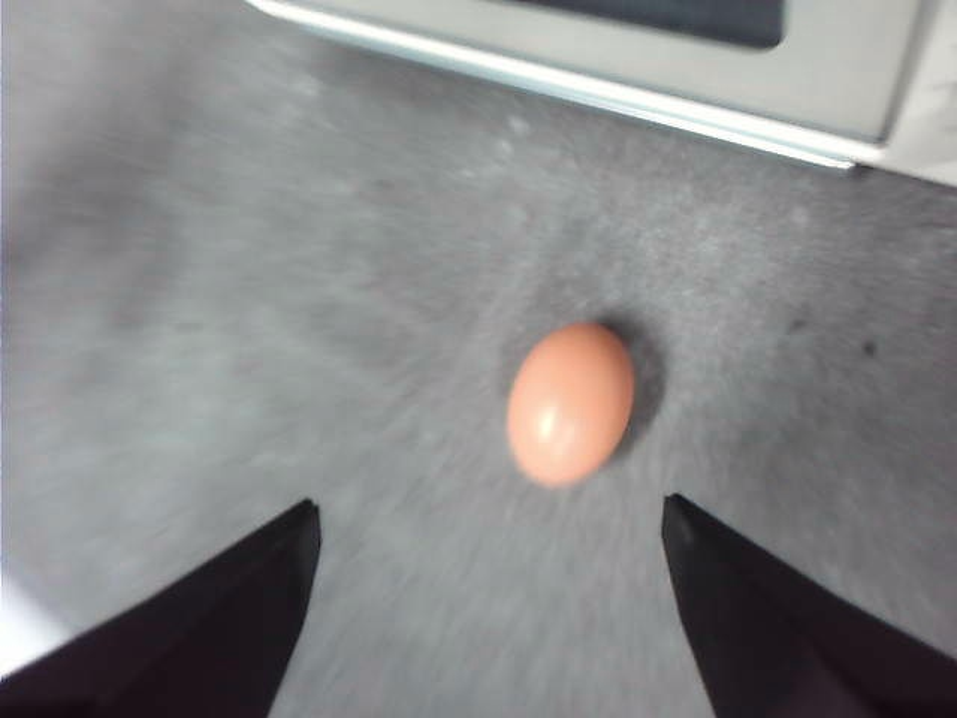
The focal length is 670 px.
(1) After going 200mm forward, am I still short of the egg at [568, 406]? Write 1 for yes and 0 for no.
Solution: 0
